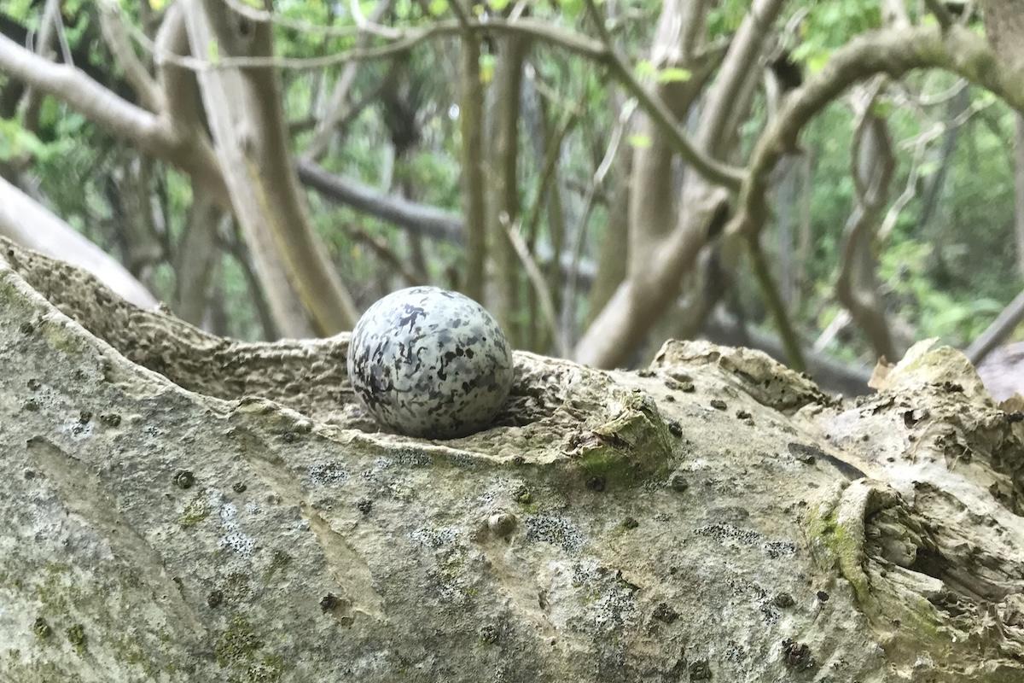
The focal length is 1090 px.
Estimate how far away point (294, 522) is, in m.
0.837
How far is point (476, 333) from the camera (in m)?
0.924
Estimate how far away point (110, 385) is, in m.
0.852
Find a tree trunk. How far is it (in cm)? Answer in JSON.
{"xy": [505, 184], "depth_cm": 189.7}
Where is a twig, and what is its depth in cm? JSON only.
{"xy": [585, 221], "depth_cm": 197.3}
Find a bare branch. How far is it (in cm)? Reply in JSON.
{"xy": [394, 46], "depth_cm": 144.8}
